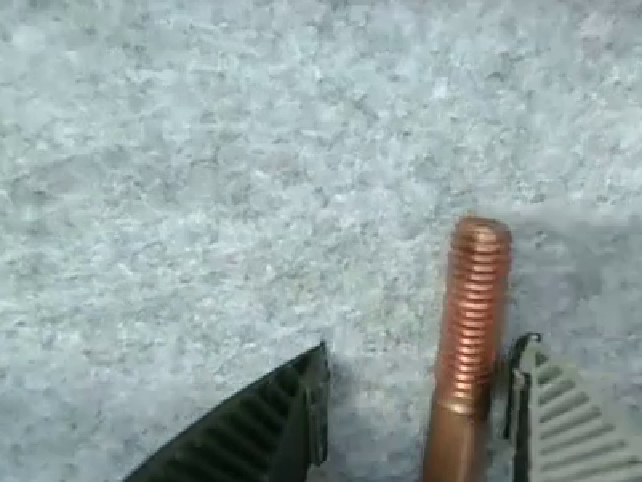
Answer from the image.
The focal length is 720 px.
direct distance the surface at (271,127)–the surface at (465,289) = 3.9 centimeters
the surface at (516,18) depth = 10.4 centimeters
camera-to-surface at (497,95) distance = 10.7 centimeters
the copper bolt at (460,417) z-depth = 11.7 centimeters
the surface at (213,216) depth = 11.6 centimeters
camera range to the surface at (465,289) = 11.1 centimeters
the surface at (109,370) distance from lens = 12.7 centimeters
